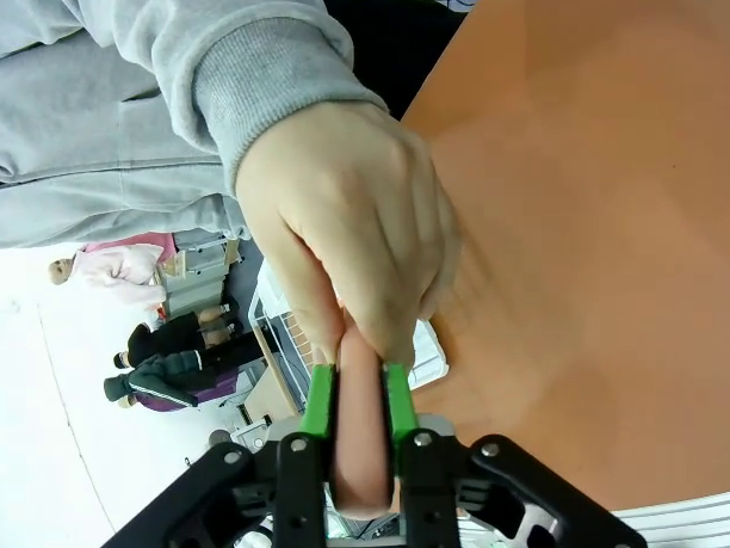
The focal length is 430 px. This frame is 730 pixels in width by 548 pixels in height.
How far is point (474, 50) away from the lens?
437 millimetres

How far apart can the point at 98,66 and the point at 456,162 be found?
0.473 meters

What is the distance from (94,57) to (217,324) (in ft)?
16.315

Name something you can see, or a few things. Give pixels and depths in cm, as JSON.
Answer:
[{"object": "pink handle", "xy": [360, 454], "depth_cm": 12.4}, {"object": "table", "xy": [608, 226], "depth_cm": 36.9}]

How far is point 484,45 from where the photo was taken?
42.1cm

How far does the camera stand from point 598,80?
33.0cm

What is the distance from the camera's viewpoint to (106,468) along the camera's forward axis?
13.222ft

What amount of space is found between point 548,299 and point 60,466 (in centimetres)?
545.7

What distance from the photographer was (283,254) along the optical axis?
23.7 cm

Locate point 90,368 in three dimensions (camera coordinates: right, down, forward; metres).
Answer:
(-3.377, 1.135, 4.484)

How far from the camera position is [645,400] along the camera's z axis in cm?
37.1

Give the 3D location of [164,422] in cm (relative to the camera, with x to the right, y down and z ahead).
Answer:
(-241.9, 176.1, 461.2)

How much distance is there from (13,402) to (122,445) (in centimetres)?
153.4

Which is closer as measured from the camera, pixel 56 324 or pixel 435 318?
pixel 435 318

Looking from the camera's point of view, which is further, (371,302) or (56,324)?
(56,324)

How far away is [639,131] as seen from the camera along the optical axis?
1.028 ft

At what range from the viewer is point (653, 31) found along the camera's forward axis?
26.6cm

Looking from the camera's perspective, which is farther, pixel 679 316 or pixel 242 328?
pixel 242 328
